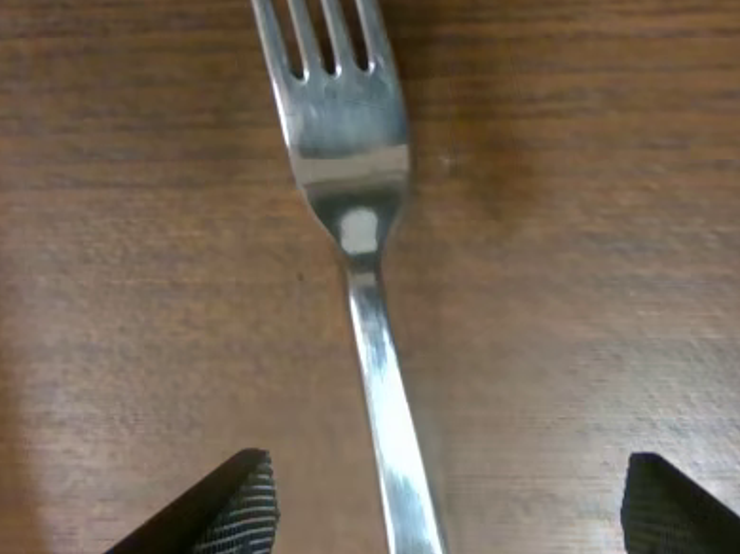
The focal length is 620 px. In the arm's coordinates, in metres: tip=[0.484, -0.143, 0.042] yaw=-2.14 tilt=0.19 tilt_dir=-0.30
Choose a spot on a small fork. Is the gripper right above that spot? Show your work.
Small fork: at (340, 107)
Where the gripper would land: (453, 355)
Error right in the picture ≈ -0.023 m
Error up in the picture ≈ 0.055 m
Picture right, in the arm's axes = (cos(yaw), sin(yaw)) = (cos(-2.14), sin(-2.14)) = (-0.539, -0.842)
Picture up, in the arm's axes = (-sin(yaw), cos(yaw)) = (0.842, -0.539)
Move = error right × picture right + error up × picture up = -0.023 × (-0.539, -0.842) + 0.055 × (0.842, -0.539) = (0.059, -0.010) m
Goal = tip + move = (0.484, -0.143) + (0.059, -0.010) = (0.543, -0.153) m
Distance to move = √(0.059² + (-0.010)²) = 0.060 m
Lined up (within 0.02 m)? 0.060 ≥ 0.02, so no
